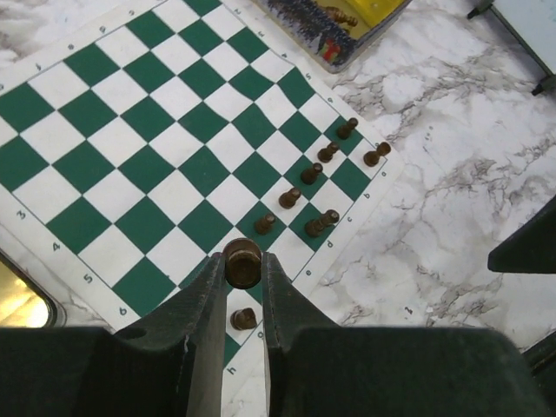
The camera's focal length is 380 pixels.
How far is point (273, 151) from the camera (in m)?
0.38
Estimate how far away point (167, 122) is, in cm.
35.7
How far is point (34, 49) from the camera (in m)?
0.34
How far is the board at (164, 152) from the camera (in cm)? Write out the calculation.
Physical span ≈ 33.0 cm
Edge pixels: (51, 46), (309, 288)
Apparent span = √((309 - 51)² + (288 - 46)²) = 354 px
Distance = focal length · physical span / apparent span = 380 · 33.0 / 354 = 35.4 cm
